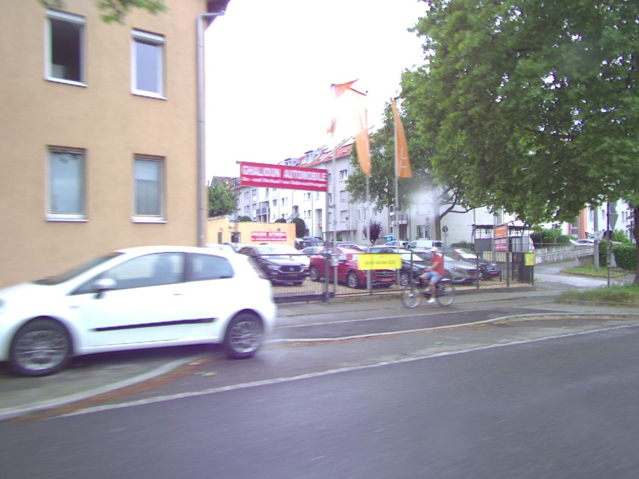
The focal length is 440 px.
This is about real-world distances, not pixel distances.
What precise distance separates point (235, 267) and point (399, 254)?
1078 centimetres

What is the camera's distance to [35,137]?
9165 mm

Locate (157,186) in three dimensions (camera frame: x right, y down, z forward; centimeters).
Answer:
(-414, -130, 1090)

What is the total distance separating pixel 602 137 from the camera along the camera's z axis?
11588mm

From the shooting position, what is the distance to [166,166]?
10866 mm

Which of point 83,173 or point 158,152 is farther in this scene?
point 158,152

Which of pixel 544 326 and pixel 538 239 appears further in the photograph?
pixel 538 239

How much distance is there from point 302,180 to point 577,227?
59.6 metres

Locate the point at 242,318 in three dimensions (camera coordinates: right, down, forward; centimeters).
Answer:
(-107, 106, 603)

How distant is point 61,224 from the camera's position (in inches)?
373

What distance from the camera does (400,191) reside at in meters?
45.6

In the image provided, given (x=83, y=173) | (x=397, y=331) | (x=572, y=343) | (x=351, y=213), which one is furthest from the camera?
(x=351, y=213)

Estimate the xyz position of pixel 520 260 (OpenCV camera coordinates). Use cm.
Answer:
(953, 96, 2206)

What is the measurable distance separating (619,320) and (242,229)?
2514cm

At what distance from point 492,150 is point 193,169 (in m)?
11.6

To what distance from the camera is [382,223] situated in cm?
5584

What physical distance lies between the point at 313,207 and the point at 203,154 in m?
55.1

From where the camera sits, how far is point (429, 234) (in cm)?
4809

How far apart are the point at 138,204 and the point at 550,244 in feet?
150

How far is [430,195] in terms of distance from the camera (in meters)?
41.1

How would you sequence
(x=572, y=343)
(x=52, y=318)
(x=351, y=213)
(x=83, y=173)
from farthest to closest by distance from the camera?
(x=351, y=213) > (x=83, y=173) > (x=572, y=343) > (x=52, y=318)

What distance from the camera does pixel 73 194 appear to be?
9.92 meters

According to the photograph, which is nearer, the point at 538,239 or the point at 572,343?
the point at 572,343
